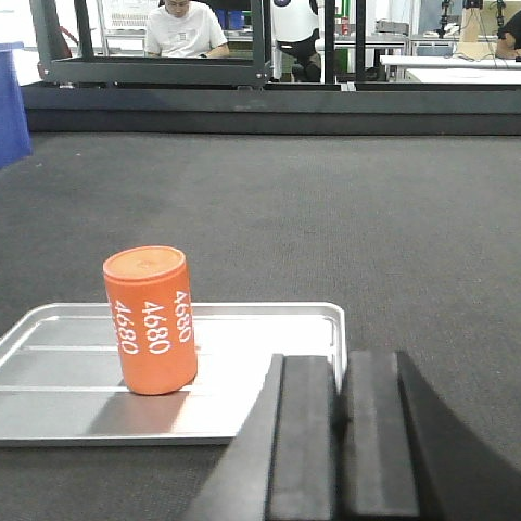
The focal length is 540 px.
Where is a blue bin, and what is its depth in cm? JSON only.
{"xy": [9, 143], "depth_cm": 79.1}
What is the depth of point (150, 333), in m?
0.310
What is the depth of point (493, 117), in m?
0.981
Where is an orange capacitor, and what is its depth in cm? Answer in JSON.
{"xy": [145, 277], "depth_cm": 29.9}
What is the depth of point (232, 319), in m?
0.408
